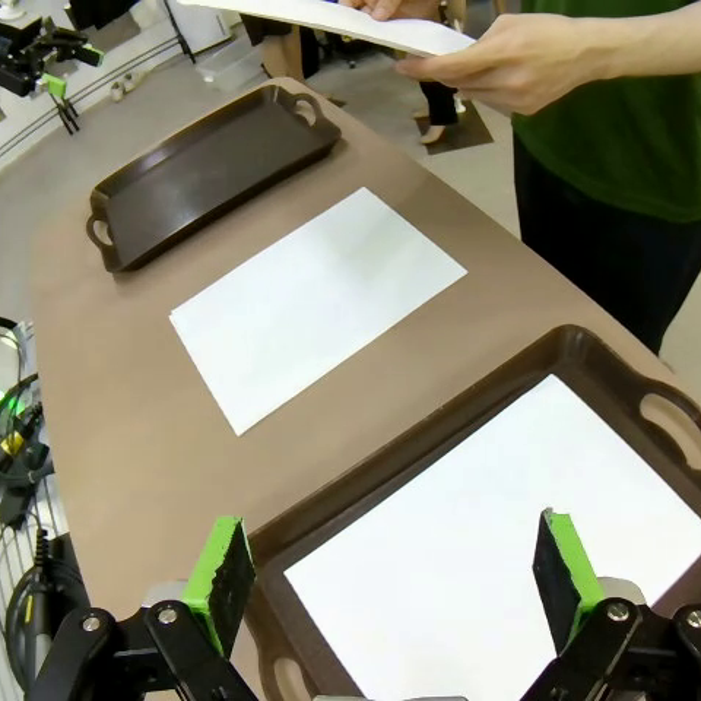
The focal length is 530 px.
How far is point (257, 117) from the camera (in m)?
0.835
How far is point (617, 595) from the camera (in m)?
0.098
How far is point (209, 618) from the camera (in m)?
0.097
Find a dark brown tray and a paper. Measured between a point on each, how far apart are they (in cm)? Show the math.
Dark brown tray: pixel (259, 139), depth ≈ 78.7 cm
Paper: pixel (320, 292), depth ≈ 58.4 cm
Difference across the image ≈ 31.8 cm
Depth difference = 78.7 - 58.4 = 20.3 cm
Total distance = √(difference across the image² + depth difference²) = √(31.8² + 20.3²) = 37.7 cm
